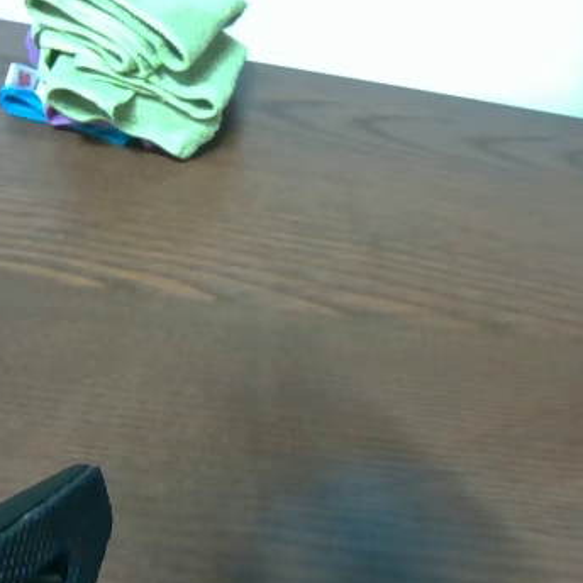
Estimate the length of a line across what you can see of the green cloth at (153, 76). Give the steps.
Actual span ≈ 13.8 cm
Opposite edges: (41, 76), (236, 76)
Span in the image = 236 - 41 = 195 px
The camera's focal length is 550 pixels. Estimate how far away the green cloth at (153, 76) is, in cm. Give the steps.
Distance = focal length · actual span / span in the image = 550 · 13.8 / 195 = 38.9 cm
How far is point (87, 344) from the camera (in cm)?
27.8
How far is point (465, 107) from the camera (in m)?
0.577
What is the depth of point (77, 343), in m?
0.278
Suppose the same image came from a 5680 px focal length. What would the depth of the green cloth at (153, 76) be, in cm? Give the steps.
Distance = focal length · actual span / span in the image = 5680 · 13.8 / 195 = 402.0 cm
